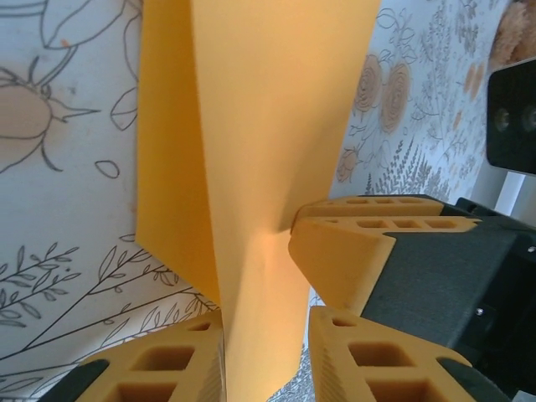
**Question:** Tell me which is closer to the gripper: the fluffy brown teddy bear @ [514, 43] or the orange-yellow paper @ [248, 83]. Use a full sentence.
**Answer:** Among the fluffy brown teddy bear @ [514, 43] and the orange-yellow paper @ [248, 83], the end effector's fingertips are closer to the orange-yellow paper.

